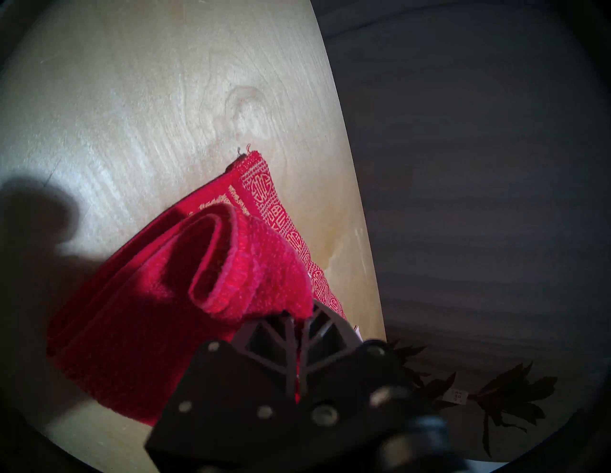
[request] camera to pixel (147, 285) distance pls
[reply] About 11.2cm.
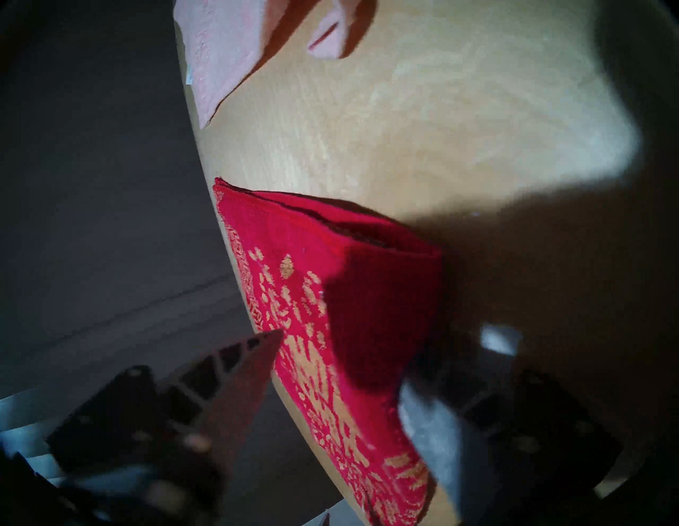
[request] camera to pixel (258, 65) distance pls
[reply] About 12.7cm.
